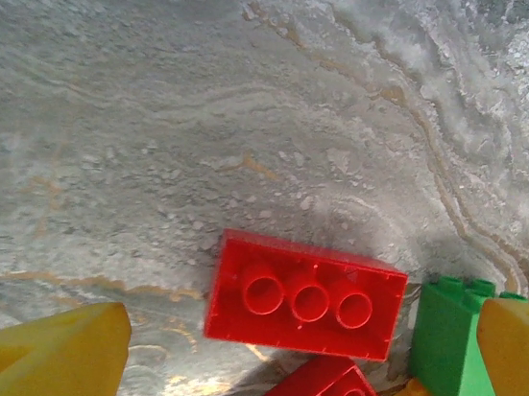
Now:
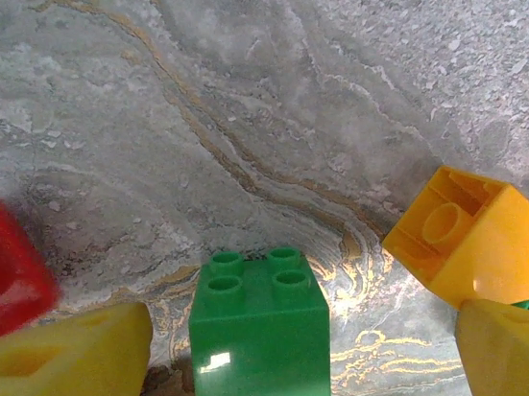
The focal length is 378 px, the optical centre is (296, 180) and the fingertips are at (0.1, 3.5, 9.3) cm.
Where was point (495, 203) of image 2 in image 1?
out of view
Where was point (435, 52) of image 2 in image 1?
out of view
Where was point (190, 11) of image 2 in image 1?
[454, 116]
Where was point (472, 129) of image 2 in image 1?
out of view
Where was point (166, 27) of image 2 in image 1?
[438, 123]
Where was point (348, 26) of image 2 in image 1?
out of view
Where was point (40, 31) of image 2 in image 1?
[369, 111]
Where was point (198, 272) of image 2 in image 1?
[418, 288]
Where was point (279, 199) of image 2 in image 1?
[476, 245]
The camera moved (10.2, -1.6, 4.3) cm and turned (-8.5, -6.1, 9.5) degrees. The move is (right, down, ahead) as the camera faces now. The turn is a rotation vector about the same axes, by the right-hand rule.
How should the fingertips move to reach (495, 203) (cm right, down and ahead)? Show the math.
Same point in image 1: out of view, so can't triangulate
Depth ≈ 8.9 cm
Right of the camera = (x - centre x) * depth / focal length = (495 - 296) * 8.9 / 378 = 4.7 cm
Down from the camera = (y - centre y) * depth / focal length = (203 - 180) * 8.9 / 378 = 0.5 cm
From the fingertips = (right, down, depth) - fingertips = (4.7, 0.5, 8.9) - (0.1, 3.5, 9.3) = (4.6, -3.0, -0.4) cm
Between the fingers? no
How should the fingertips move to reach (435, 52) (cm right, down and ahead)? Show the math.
Same point in image 1: out of view, so can't triangulate
Depth ≈ 11.1 cm
Right of the camera = (x - centre x) * depth / focal length = (435 - 296) * 11.1 / 378 = 4.1 cm
Down from the camera = (y - centre y) * depth / focal length = (52 - 180) * 11.1 / 378 = -3.8 cm
From the fingertips = (right, down, depth) - fingertips = (4.1, -3.8, 11.1) - (0.1, 3.5, 9.3) = (4.0, -7.3, 1.8) cm
Between the fingers? no
